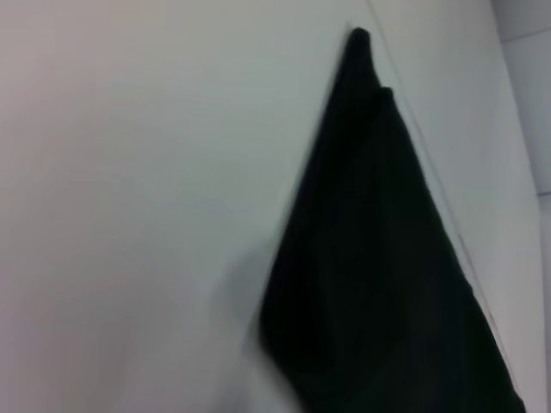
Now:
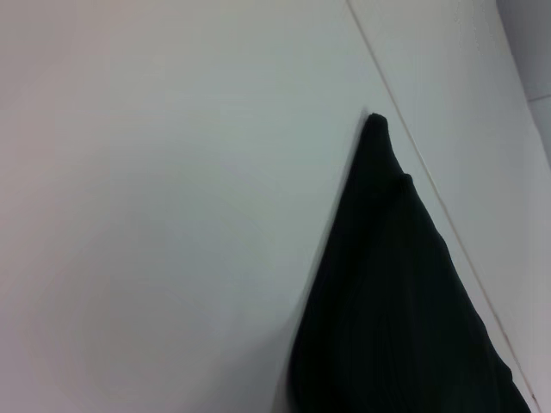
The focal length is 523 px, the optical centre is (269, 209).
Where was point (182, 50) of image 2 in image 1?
out of view
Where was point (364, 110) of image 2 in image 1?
[348, 24]
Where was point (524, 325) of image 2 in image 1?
[486, 251]
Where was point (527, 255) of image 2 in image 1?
[492, 187]
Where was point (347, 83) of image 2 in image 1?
out of view
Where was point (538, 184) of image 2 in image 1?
[506, 123]
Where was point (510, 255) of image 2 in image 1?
[477, 185]
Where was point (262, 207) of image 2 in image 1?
[252, 107]
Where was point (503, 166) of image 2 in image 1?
[475, 101]
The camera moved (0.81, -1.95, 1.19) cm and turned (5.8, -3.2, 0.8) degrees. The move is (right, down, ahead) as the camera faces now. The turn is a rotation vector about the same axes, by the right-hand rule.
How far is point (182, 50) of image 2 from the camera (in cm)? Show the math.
Match in image 1: out of view, so can't triangulate
Depth ≈ 19.1 cm
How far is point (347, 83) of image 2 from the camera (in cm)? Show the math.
Match in image 1: out of view, so can't triangulate
Depth ≈ 30.1 cm
